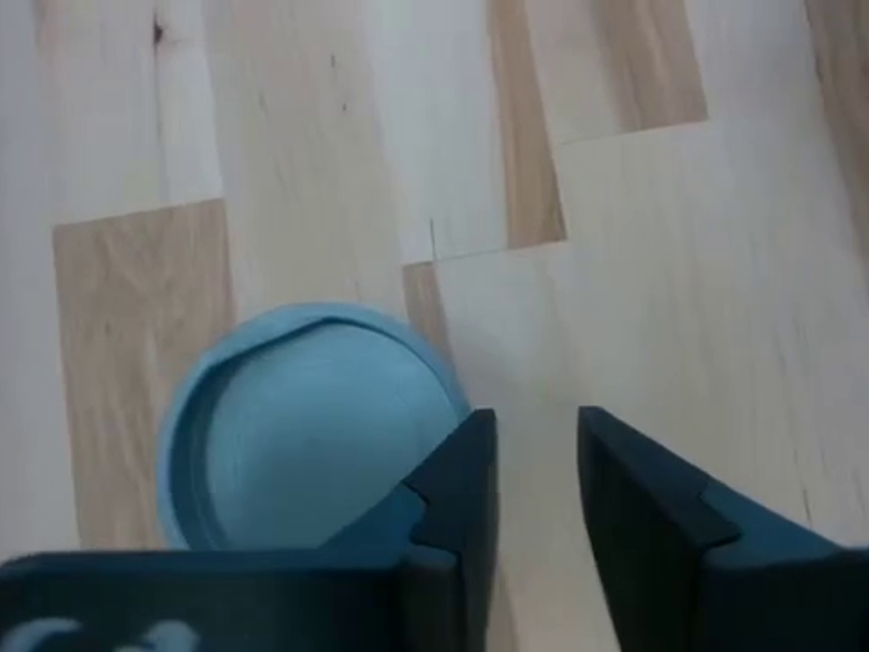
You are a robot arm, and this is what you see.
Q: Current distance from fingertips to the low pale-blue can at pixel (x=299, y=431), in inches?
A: 1.9 inches in a straight line.
